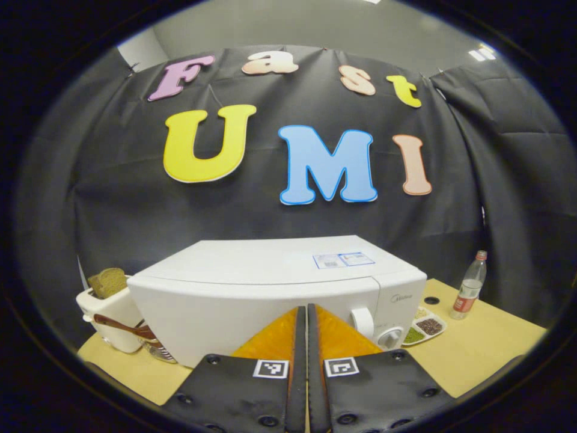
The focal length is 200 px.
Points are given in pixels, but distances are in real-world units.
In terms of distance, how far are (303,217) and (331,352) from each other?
56.9 centimetres

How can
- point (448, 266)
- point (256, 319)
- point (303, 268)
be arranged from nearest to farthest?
point (256, 319) < point (303, 268) < point (448, 266)

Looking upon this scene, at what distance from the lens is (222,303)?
18.6cm

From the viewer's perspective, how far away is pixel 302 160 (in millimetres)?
628

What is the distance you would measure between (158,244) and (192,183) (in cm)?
26.2

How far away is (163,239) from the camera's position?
0.549m

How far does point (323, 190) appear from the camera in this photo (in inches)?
25.24

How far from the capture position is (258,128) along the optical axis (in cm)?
60.7

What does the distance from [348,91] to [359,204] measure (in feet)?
1.966

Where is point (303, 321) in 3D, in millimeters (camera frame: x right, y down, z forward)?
(9, 82, 114)

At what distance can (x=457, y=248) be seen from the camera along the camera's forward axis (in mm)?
640

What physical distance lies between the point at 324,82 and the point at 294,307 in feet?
3.049

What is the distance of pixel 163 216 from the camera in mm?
549

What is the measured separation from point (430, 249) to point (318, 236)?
51.4 centimetres

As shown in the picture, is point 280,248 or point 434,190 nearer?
point 280,248

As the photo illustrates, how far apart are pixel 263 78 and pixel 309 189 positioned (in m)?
0.586

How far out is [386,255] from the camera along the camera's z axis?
288 millimetres

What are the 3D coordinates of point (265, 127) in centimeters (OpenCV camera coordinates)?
(-8.6, -35.5, 61.1)

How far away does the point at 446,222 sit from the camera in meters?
0.660

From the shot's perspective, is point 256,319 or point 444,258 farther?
point 444,258

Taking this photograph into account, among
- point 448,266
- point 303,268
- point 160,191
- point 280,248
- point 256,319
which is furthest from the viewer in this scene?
point 448,266

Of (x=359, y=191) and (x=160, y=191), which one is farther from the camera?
(x=359, y=191)

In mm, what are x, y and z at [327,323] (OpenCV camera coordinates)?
(25, 81, 108)
